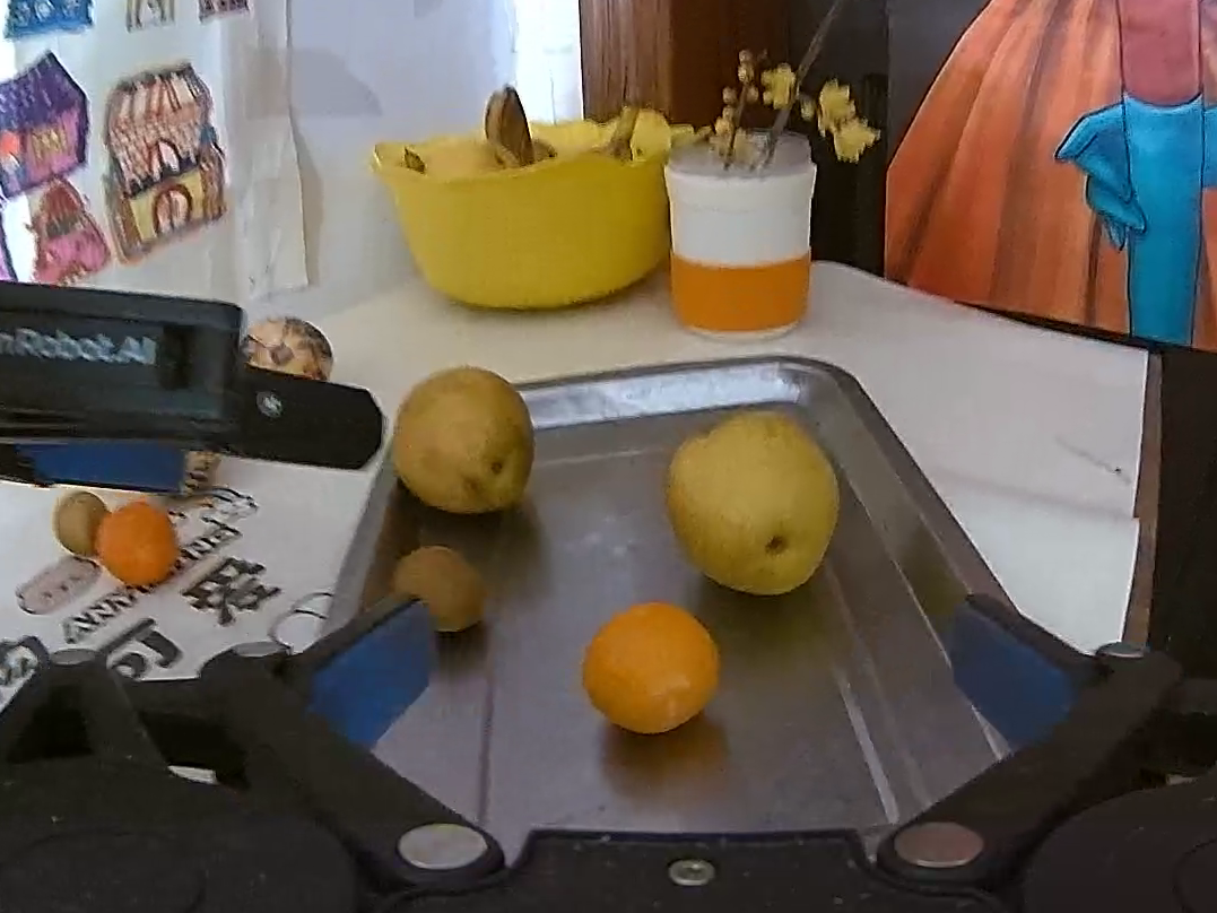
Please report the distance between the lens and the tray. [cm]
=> 34.5 centimetres from the camera.
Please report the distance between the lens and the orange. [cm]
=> 20.3 centimetres from the camera.
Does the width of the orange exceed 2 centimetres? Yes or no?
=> yes
